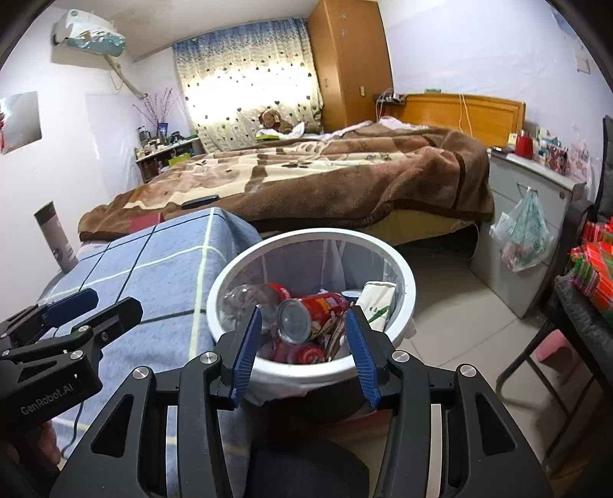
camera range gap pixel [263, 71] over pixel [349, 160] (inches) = 43.4
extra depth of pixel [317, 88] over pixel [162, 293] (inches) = 73.7
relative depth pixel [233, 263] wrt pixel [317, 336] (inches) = 2.6
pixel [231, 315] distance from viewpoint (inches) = 9.4
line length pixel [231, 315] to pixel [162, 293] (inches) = 5.0
